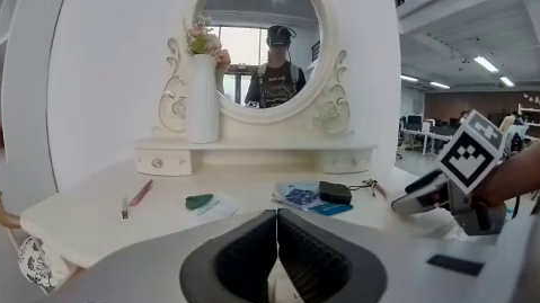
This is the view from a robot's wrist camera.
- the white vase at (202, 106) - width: 8.3 centimetres.
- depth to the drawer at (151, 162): 39.4 centimetres.
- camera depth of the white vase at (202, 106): 42.8 centimetres.
